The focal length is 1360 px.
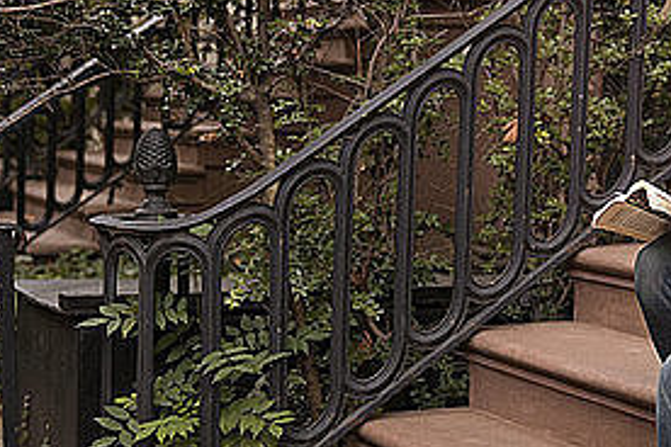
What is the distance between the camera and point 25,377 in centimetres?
486

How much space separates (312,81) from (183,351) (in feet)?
6.90

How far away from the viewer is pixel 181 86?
197 inches

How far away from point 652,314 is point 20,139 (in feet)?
16.0

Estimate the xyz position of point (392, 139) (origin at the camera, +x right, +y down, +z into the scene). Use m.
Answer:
(0.21, -0.31, 4.94)

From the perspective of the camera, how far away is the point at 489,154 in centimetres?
474

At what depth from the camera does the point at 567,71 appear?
5080mm

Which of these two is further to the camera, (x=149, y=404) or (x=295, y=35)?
(x=295, y=35)

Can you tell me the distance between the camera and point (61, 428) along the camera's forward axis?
4293mm

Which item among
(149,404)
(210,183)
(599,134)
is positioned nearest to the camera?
(149,404)

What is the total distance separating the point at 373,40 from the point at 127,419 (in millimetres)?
2096

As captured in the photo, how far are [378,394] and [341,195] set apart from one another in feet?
2.07

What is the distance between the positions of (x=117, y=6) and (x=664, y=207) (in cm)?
274

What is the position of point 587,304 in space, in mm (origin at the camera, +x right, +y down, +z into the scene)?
(818, 265, 4373)

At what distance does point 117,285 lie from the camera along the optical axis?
417cm

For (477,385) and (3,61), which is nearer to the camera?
(477,385)

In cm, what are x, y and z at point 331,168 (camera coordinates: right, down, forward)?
(-1, -16, 398)

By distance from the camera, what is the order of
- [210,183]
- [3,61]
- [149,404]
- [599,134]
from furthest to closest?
[210,183] → [3,61] → [599,134] → [149,404]

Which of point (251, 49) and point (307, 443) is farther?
point (251, 49)

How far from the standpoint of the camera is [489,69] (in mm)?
4920

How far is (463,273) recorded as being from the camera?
4.20 metres

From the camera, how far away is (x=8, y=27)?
18.1 ft

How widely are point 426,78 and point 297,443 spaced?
3.78 ft
